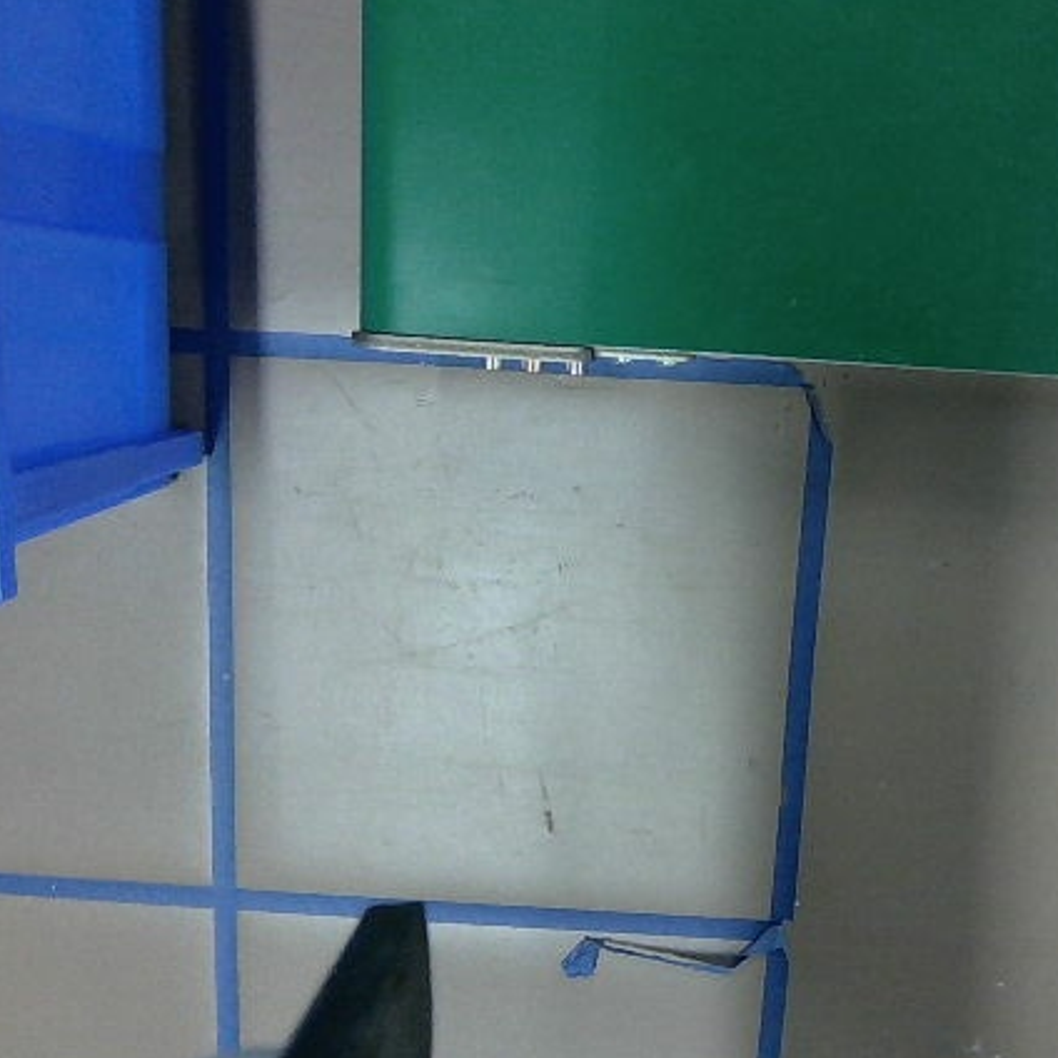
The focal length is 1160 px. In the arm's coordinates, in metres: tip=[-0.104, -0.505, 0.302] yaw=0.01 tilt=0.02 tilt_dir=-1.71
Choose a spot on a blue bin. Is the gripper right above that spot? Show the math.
Blue bin: at (43, 113)
Spot straight below the gripper: (741, 548)
Error right in the picture ≈ -0.212 m
Error up in the picture ≈ 0.156 m
Picture right, in the arm's axes = (cos(yaw), sin(yaw)) = (cos(0.01), sin(0.01)) = (1.000, 0.010)
Picture up, in the arm's axes = (-sin(yaw), cos(yaw)) = (-0.010, 1.000)
Move = error right × picture right + error up × picture up = -0.212 × (1.000, 0.010) + 0.156 × (-0.010, 1.000) = (-0.214, 0.154) m
Goal = tip + move = (-0.104, -0.505) + (-0.214, 0.154) = (-0.318, -0.351) m
Length of the move = √((-0.214)² + 0.154²) = 0.264 m
Lined up (within 0.02 m)? 0.264 ≥ 0.02, so no
